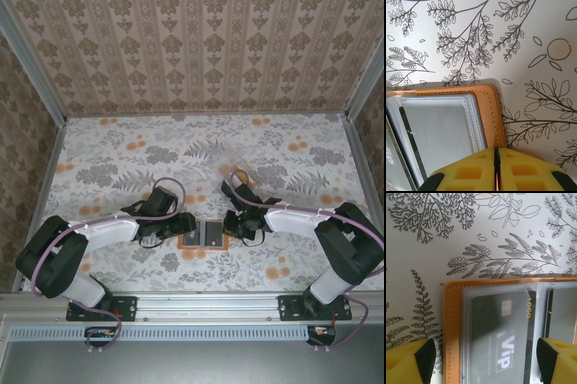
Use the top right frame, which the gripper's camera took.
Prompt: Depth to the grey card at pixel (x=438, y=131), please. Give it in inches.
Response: 4 inches

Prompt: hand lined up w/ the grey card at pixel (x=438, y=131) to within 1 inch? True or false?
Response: false

